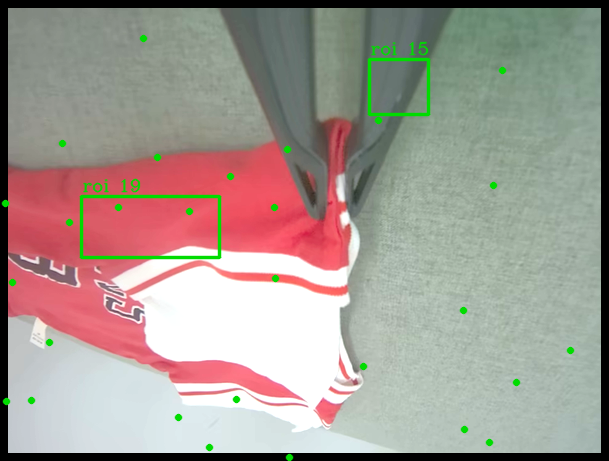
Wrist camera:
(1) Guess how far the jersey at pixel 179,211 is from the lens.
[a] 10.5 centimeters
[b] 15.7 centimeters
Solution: b
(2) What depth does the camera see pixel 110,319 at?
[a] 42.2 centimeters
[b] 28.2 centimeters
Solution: b
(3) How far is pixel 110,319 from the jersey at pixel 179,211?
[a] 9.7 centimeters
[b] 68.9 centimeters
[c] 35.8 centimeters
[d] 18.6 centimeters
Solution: d
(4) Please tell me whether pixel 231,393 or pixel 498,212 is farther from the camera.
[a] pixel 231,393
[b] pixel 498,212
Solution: a
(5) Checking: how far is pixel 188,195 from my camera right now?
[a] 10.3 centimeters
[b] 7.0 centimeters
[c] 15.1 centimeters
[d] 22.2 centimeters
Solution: c
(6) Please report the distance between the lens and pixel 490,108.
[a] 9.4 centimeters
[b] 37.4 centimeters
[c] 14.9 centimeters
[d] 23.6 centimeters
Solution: a
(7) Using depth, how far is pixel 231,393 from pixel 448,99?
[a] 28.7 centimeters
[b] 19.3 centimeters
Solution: a
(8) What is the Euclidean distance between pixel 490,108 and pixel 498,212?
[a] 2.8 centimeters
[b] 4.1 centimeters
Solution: b
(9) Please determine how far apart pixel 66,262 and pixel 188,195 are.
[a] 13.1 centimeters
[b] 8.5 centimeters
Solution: a
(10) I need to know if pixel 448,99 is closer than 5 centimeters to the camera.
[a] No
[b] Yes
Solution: a
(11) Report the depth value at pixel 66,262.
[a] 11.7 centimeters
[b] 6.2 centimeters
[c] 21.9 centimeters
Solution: c
